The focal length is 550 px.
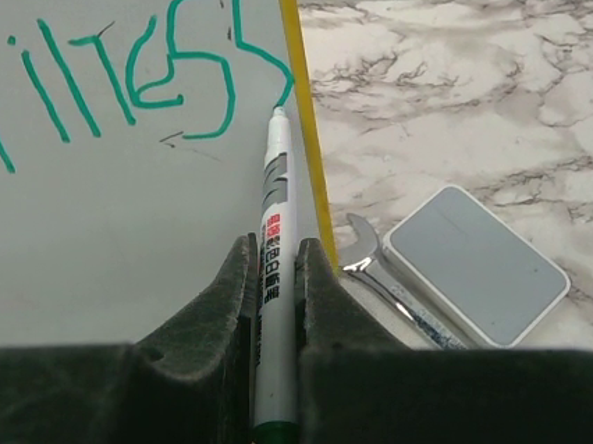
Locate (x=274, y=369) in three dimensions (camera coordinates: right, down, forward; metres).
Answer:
(-0.004, 0.027, 0.102)

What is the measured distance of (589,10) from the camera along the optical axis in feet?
1.548

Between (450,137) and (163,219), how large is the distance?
0.271 metres

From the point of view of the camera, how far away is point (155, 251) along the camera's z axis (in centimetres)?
23.5

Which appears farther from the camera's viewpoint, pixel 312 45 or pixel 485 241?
pixel 312 45

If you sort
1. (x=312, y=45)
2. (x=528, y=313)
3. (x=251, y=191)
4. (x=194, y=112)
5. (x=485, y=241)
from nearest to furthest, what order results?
(x=194, y=112) < (x=251, y=191) < (x=528, y=313) < (x=485, y=241) < (x=312, y=45)

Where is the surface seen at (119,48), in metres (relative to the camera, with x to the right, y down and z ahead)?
(-0.057, -0.056, 0.173)

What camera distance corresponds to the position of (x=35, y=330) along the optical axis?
253mm

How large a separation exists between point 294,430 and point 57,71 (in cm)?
14.1

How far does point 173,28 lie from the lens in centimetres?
17.2

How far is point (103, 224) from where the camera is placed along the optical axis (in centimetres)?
22.1

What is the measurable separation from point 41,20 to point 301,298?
12.5cm

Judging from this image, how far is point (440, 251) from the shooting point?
35.1cm

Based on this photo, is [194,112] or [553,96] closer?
[194,112]

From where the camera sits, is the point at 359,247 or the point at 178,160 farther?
the point at 359,247

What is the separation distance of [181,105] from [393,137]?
0.264m

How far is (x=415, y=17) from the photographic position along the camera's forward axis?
48.7 cm

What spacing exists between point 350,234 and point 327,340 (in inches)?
11.94

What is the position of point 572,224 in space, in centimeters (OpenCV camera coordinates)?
(19.3, 0.2, 37.5)

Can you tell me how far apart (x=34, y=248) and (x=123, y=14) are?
0.107m

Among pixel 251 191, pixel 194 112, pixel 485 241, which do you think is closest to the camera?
pixel 194 112

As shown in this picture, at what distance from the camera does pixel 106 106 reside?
0.186m

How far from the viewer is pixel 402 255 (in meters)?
0.353
